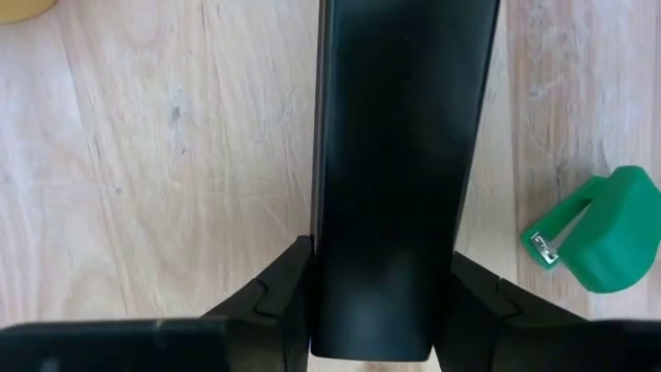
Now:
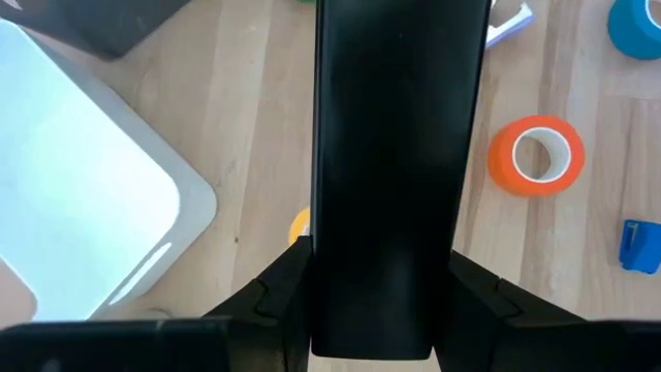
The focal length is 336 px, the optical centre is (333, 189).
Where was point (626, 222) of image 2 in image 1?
out of view
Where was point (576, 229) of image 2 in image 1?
out of view
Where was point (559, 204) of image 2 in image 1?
out of view
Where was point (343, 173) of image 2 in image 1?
moved
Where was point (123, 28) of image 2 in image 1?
out of view
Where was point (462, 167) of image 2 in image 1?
on the gripper
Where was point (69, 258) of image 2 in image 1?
out of view
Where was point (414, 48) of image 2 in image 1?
on the gripper
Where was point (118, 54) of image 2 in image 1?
out of view
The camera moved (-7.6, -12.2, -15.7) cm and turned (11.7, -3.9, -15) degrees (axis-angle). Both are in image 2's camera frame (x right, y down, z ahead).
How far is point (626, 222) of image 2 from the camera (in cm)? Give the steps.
Match in image 1: out of view, so can't triangulate
Depth by eye ≈ 26.1 cm
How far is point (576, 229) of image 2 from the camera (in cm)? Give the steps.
Match in image 1: out of view, so can't triangulate
Depth by eye ≈ 26.5 cm
